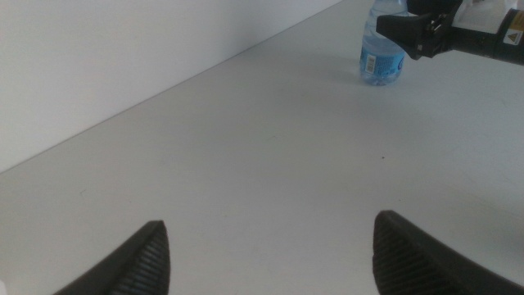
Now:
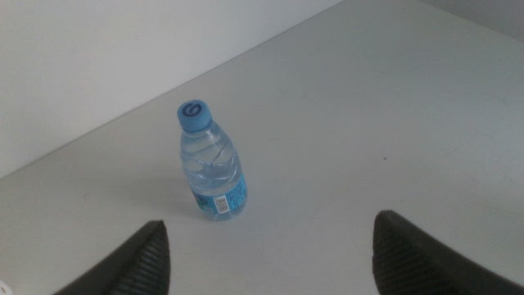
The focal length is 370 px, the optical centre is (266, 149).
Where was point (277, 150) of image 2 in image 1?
[275, 147]
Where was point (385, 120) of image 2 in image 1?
[383, 118]
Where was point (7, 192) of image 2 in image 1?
[3, 186]
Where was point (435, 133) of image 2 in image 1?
[433, 133]
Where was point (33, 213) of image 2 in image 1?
[29, 207]
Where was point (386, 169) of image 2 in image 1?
[383, 167]
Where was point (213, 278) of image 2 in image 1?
[209, 274]
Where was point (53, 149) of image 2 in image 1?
[50, 143]
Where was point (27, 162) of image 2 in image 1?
[23, 156]
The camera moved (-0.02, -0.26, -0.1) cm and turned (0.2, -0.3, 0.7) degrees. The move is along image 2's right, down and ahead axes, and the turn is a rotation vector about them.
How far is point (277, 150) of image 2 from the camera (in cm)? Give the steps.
Same point in image 1: (275, 147)
Lens distortion: small
Without the rotation = (275, 147) rotated by (-0.2, 0.3, -0.7) degrees = (277, 148)
Disparity in y = 148 - 150 = -2 px, too small to triangulate
Depth ≈ 52.2 cm
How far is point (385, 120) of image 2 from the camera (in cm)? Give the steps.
Same point in image 1: (383, 118)
Lens distortion: small
Without the rotation = (383, 118) rotated by (-0.2, 0.3, -0.7) degrees = (385, 118)
Disparity in y = 118 - 120 = -2 px, too small to triangulate
Depth ≈ 53.6 cm
